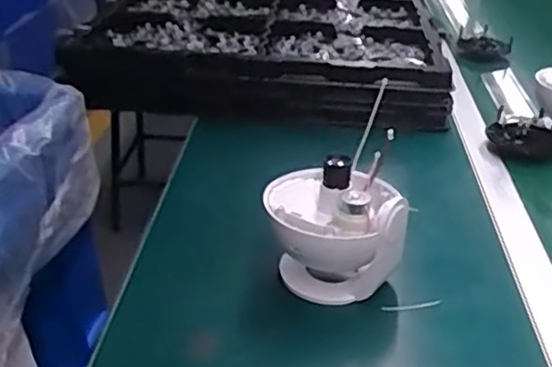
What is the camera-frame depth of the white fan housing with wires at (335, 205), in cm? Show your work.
Edges: (382, 79), (381, 286)
Physical size parallel to the image plane ≈ 18.0 cm
Apparent size = √((382 − 381)² + (286 − 79)²) = 207 px
Focal length ≈ 640 px
Depth = focal length × physical size / apparent size = 640 × 18.0 / 207 = 55.7 cm
